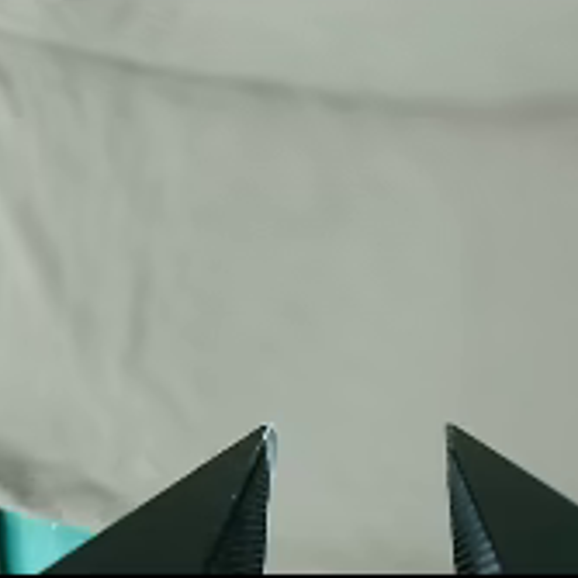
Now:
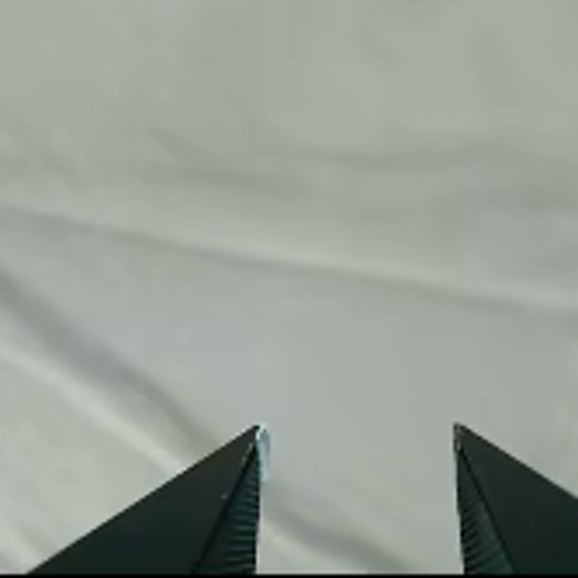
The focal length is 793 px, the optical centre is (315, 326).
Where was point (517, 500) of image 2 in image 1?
on the gripper
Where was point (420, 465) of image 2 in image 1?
hidden
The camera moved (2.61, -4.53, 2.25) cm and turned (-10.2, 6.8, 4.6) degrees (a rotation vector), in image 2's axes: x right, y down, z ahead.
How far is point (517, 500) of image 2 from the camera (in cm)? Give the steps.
Match in image 1: it moves with the camera, so can't triangulate
Estimated depth ≈ 12.6 cm
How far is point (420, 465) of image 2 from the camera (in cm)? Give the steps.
Match in image 1: hidden, so can't triangulate
Estimated depth ≈ 33.5 cm
